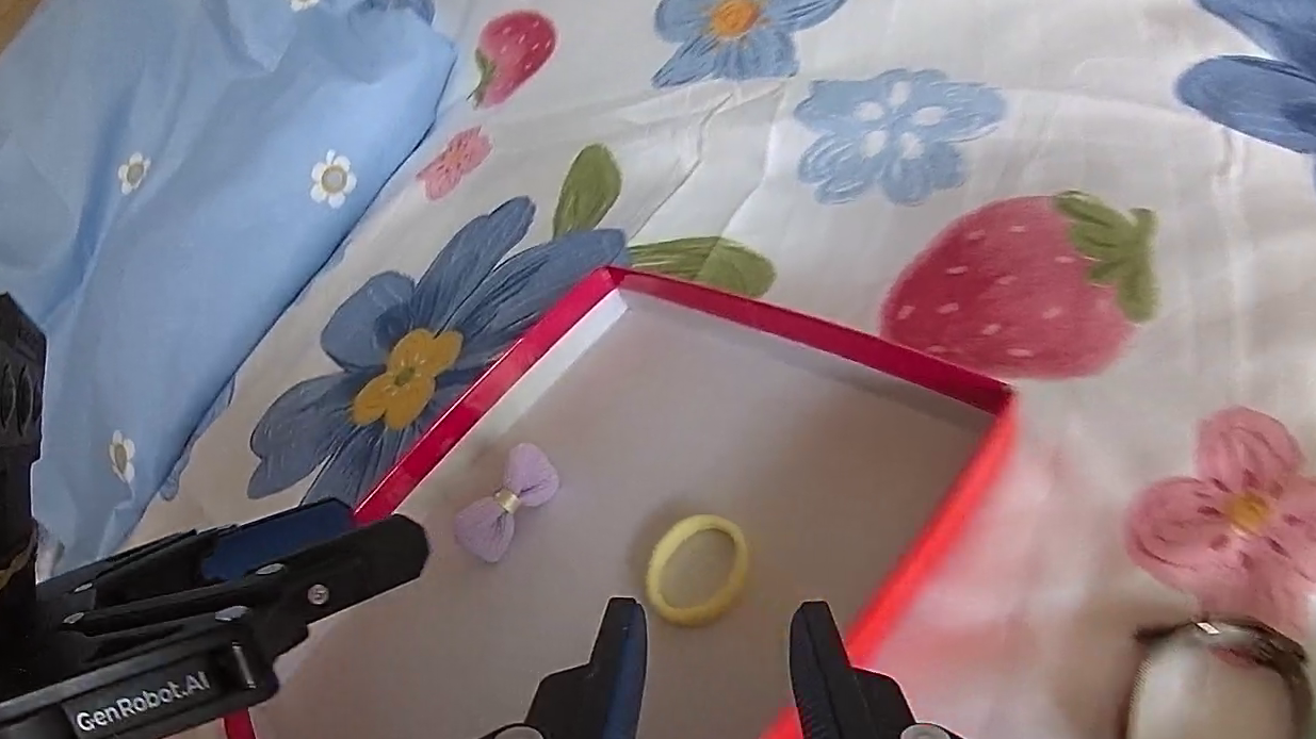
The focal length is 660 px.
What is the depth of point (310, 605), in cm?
13.9
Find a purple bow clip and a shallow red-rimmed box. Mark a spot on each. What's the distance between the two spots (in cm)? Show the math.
Purple bow clip: at (530, 475), depth ≈ 25.5 cm
Shallow red-rimmed box: at (843, 356), depth ≈ 23.4 cm
Gap across the image ≈ 12.8 cm
Depth gap = 25.5 - 23.4 = 2.1 cm
Distance = √(gap across the image² + depth gap²) = √(12.8² + 2.1²) = 13.0 cm
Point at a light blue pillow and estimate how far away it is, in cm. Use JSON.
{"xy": [198, 110], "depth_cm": 49.3}
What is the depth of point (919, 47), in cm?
31.9
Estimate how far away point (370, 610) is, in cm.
26.4
